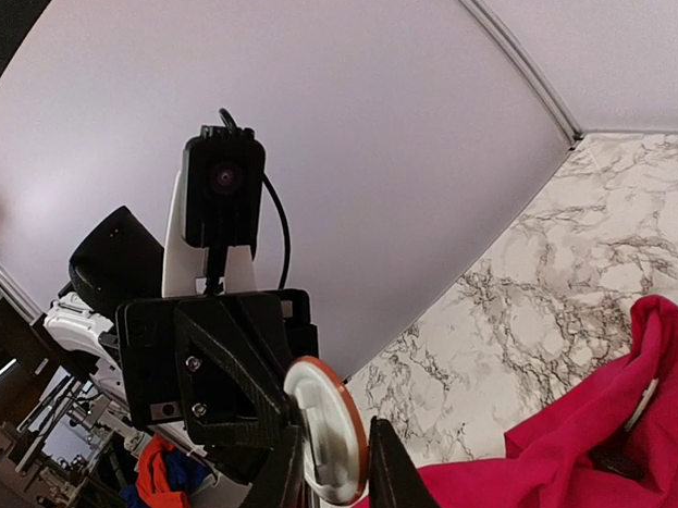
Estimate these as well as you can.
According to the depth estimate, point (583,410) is 6.5 inches from the camera.
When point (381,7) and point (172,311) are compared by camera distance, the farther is point (381,7).
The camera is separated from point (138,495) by 27.5 inches.
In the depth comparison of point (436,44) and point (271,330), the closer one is point (271,330).
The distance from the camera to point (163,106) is 21.7 inches.
